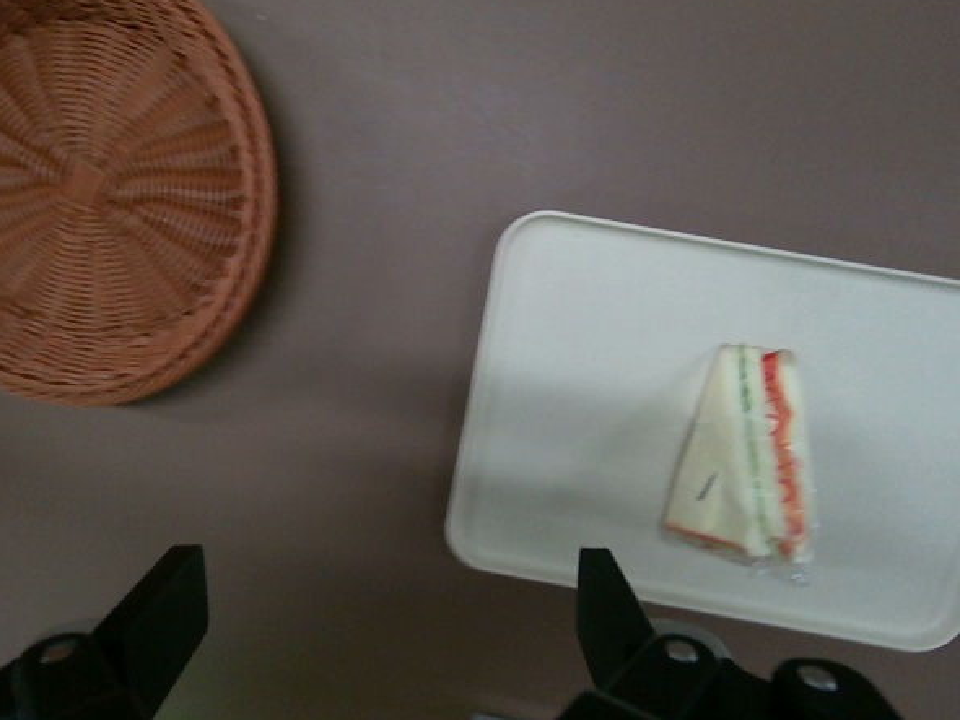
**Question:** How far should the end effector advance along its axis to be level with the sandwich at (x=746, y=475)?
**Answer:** 20.0 cm.

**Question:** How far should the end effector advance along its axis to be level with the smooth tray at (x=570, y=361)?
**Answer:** 28.1 cm.

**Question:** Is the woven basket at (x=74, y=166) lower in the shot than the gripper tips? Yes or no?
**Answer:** No.

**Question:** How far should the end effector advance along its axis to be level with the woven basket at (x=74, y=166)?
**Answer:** 29.9 cm.

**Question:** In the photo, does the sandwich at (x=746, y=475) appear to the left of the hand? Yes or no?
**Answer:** No.

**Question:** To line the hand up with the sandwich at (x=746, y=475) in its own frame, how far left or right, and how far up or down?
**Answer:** Right: 19.2 cm, down: 5.4 cm.

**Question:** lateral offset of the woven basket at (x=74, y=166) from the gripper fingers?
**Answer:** Left: 24.3 cm.

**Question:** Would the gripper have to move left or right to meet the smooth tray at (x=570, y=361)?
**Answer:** Right.

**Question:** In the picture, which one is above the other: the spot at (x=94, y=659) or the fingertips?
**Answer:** The fingertips.

